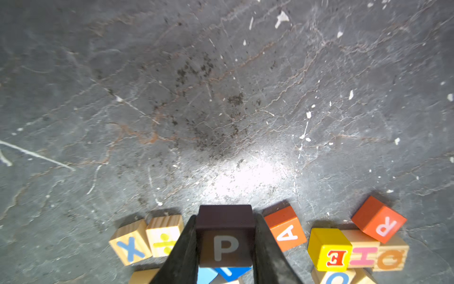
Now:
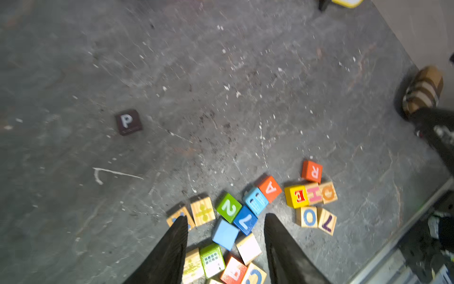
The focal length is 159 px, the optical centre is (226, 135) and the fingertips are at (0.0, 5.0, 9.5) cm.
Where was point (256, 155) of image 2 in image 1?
[281, 167]
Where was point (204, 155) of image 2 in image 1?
[181, 150]
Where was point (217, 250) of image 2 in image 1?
out of view
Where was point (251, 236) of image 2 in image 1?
[234, 282]
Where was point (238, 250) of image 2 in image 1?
out of view
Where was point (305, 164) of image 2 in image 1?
[372, 205]
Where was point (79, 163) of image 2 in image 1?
out of view
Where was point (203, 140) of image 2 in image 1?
[180, 123]
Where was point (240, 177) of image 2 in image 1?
[239, 198]
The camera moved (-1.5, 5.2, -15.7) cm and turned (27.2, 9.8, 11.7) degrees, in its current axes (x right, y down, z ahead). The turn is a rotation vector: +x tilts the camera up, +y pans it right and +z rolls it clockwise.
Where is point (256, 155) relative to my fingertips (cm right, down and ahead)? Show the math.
Match in image 1: (281, 167)
Lens distortion: small
Corrected for the turn = (281, 167) rotated by (-27.2, -9.8, -11.7) degrees = (275, 244)
Disparity in y = 244 - 155 = 89 px
Pixels from centre = 244 - 135 = 109 px
Depth = (focal length * move down - pixels from centre * move ahead) / disparity = (159 * 5.2 - 109 * (-15.7)) / 89 = (826.8 - (-1711.3)) / 89 = 2538.1 / 89 = 28.5 cm
Right of the camera ~ 5.4 cm
Down from the camera ~ 3.3 cm
Offset = (right, down, depth) - fingertips = (5.4, 3.3, 28.5) - (0.0, 5.0, 9.5) = (5.4, -1.7, 19.0) cm
Would the fingertips close on that exact spot? no
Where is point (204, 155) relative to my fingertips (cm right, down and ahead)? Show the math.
Match in image 1: (181, 150)
Lens distortion: small
Corrected for the turn = (181, 150) rotated by (-27.2, -9.8, -11.7) degrees = (151, 257)
Disparity in y = 257 - 155 = 102 px
Pixels from centre = 257 - 135 = 122 px
Depth = (focal length * move down - pixels from centre * move ahead) / disparity = (159 * 5.2 - 122 * (-15.7)) / 102 = (826.8 - (-1915.4)) / 102 = 2742.2 / 102 = 26.9 cm
Right of the camera ~ -3.7 cm
Down from the camera ~ 3.1 cm
Offset = (right, down, depth) - fingertips = (-3.7, 3.1, 26.9) - (0.0, 5.0, 9.5) = (-3.7, -1.9, 17.4) cm
Would the fingertips close on that exact spot? no
